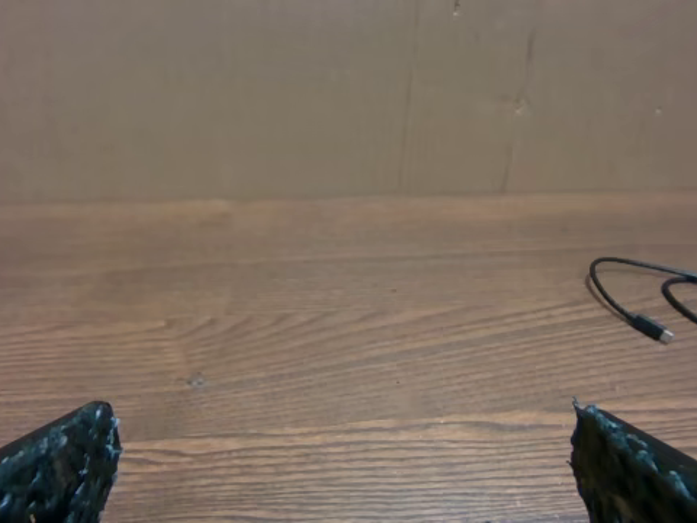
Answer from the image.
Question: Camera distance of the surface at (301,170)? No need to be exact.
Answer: 24 in

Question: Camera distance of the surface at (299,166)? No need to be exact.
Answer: 24 in

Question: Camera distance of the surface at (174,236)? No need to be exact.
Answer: 20 in

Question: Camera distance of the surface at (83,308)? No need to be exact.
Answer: 16 in

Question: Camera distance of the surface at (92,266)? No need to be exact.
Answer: 18 in

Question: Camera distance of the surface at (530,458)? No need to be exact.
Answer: 11 in

